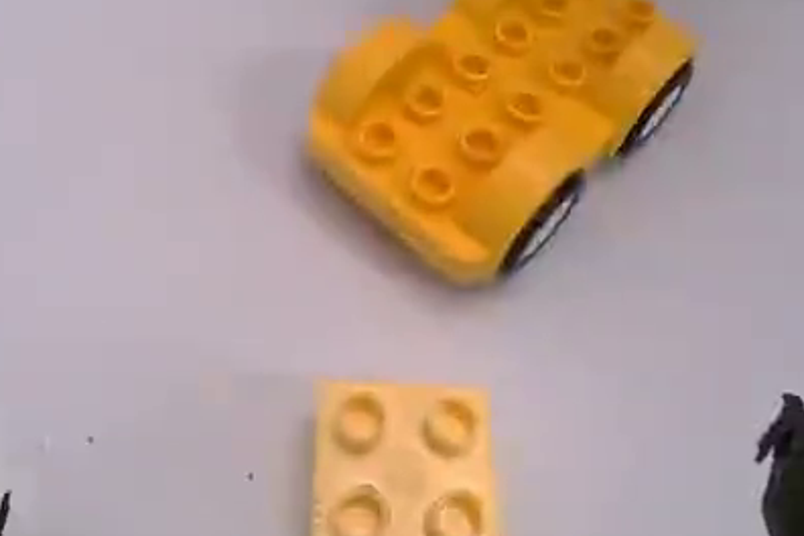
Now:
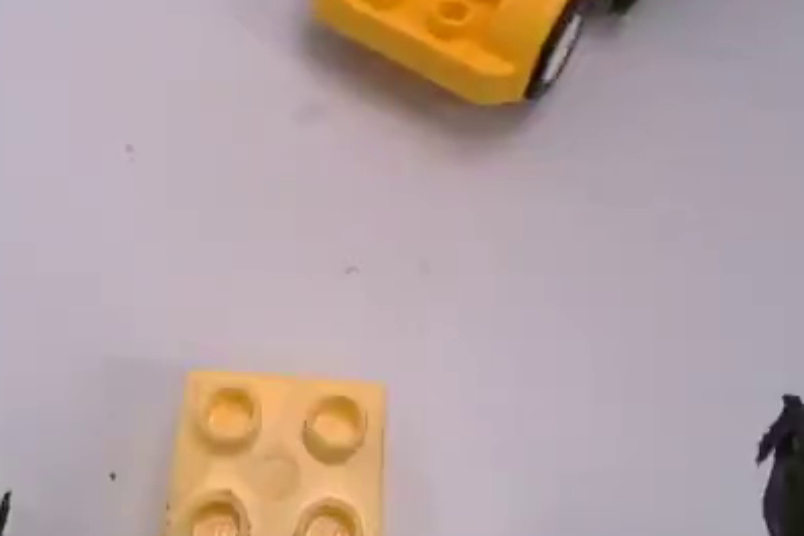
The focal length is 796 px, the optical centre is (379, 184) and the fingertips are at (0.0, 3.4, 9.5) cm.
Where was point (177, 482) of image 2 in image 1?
[322, 479]
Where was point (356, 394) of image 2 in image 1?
[465, 398]
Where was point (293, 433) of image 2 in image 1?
[416, 433]
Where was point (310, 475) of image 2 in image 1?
[434, 469]
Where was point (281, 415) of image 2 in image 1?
[403, 418]
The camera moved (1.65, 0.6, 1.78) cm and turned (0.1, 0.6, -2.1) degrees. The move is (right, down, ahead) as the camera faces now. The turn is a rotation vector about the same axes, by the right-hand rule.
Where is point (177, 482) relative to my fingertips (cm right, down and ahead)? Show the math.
In image 1: (322, 479)
Lens distortion: small
With the camera's turn undone = (322, 479) rotated by (-0.1, -0.6, 2.1) degrees = (303, 478)
Disparity in x = 303 − 177 = 126 px
Pixels from centre = 303 − 379 = -76 px
Depth = (focal length × move right − pixels from centre × move ahead) ÷ disparity = (796 × 1.65 − (-76) × 1.78) ÷ 126 = (1313.4 − (-135.28)) ÷ 126 = 1448.68 ÷ 126 = 11.5 cm
Right of the camera = (x − centre x) × depth ÷ focal length = (177 − 379) × 11.5 ÷ 796 = -2.9 cm
Down from the camera = (y − centre y) × depth ÷ focal length = (482 − 184) × 11.5 ÷ 796 = 4.3 cm
Offset = (right, down, depth) − fingertips = (-2.9, 4.3, 11.5) − (0.0, 3.4, 9.5) = (-2.9, 0.9, 2.0) cm
If I closed now, would that point be between the fingertips? maybe
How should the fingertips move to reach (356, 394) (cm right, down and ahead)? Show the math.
In image 1: (465, 398)
Lens distortion: small
With the camera's turn undone = (465, 398) rotated by (-0.1, -0.6, 2.1) degrees = (449, 402)
Disparity in x = 449 − 356 = 93 px
Pixels from centre = 449 − 379 = 70 px
Depth = (focal length × move right − pixels from centre × move ahead) ÷ disparity = (796 × 1.65 − 70 × 1.78) ÷ 93 = (1313.4 − 124.6) ÷ 93 = 1188.8 ÷ 93 = 12.8 cm
Right of the camera = (x − centre x) × depth ÷ focal length = (356 − 379) × 12.8 ÷ 796 = -0.4 cm
Down from the camera = (y − centre y) × depth ÷ focal length = (394 − 184) × 12.8 ÷ 796 = 3.4 cm
Offset = (right, down, depth) − fingertips = (-0.4, 3.4, 12.8) − (0.0, 3.4, 9.5) = (-0.4, 0.0, 3.3) cm
If I closed now, would that point be between the fingertips? no
